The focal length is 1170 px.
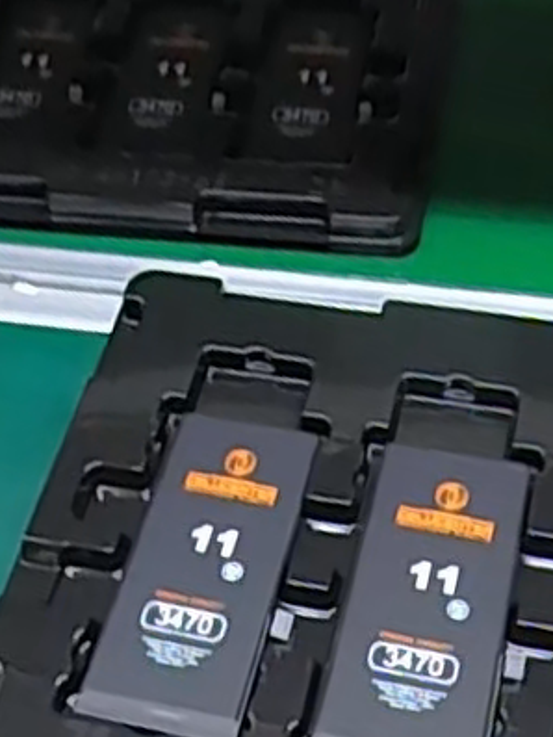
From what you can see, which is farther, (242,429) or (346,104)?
(346,104)

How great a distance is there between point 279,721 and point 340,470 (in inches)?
3.10

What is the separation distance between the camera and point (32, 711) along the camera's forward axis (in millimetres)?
293

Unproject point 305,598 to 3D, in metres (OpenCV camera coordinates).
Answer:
(0.008, 0.062, 0.311)

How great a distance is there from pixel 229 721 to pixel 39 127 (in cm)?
29.8

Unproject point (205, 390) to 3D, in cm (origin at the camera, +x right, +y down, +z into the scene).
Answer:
(-2.2, 0.7, 35.7)

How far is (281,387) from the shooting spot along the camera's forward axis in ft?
1.170

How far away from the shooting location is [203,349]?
0.364 m

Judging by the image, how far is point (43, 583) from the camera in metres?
0.319

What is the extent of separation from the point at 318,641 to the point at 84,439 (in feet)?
0.310

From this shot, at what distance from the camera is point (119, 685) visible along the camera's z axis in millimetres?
297

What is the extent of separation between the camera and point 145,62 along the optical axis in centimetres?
52.9

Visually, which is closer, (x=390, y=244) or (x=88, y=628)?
(x=88, y=628)

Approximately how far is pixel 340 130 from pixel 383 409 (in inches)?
7.08

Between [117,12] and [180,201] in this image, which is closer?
[180,201]

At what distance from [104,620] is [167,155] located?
0.772ft

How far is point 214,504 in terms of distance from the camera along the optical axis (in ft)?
1.090

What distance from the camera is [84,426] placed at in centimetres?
34.7

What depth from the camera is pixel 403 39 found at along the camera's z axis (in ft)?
1.716

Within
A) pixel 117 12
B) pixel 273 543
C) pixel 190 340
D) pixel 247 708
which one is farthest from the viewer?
pixel 117 12

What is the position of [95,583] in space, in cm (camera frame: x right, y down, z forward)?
(-5.0, 6.0, 32.0)

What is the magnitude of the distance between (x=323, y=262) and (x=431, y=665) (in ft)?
0.697

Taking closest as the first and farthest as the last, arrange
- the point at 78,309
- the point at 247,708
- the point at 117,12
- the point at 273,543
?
1. the point at 247,708
2. the point at 273,543
3. the point at 78,309
4. the point at 117,12
